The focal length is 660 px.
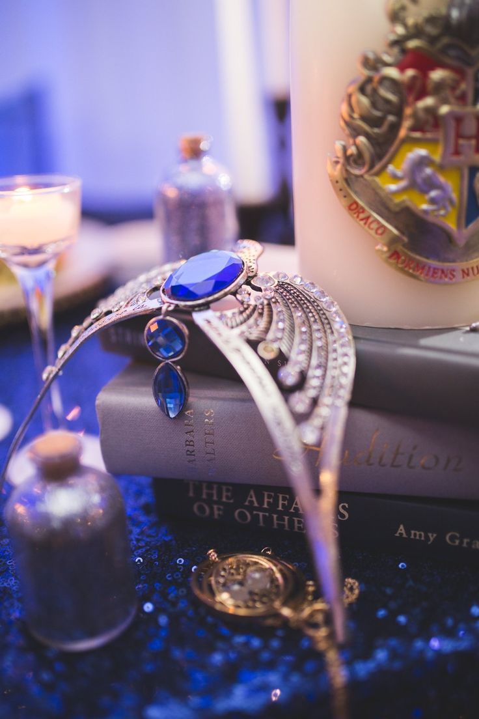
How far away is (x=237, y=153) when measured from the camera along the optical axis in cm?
122

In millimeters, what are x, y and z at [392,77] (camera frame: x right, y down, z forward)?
(77, -142, 335)

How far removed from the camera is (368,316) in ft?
1.32

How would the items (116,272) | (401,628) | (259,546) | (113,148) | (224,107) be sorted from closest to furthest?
(401,628) → (259,546) → (116,272) → (224,107) → (113,148)

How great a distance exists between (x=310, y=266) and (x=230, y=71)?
99 centimetres

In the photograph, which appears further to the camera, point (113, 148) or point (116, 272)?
point (113, 148)

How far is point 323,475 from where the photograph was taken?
0.92 feet

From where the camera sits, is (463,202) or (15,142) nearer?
(463,202)

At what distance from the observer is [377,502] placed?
14.8 inches

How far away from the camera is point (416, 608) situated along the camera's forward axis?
335 millimetres

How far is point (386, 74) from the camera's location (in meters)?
0.34

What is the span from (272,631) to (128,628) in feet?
0.23

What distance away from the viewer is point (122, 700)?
29 centimetres

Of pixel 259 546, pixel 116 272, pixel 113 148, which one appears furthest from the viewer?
pixel 113 148

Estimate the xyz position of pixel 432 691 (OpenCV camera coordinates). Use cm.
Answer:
(9, 15, 31)

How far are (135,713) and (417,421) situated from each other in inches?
7.9

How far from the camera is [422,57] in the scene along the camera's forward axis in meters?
0.33

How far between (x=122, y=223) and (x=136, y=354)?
0.91 m

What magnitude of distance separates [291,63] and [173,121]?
3.89 ft

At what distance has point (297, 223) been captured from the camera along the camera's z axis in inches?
16.4

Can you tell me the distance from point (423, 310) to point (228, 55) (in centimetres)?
105

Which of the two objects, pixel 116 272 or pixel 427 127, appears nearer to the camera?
pixel 427 127

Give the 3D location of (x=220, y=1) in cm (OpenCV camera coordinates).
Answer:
(-4, -69, 127)
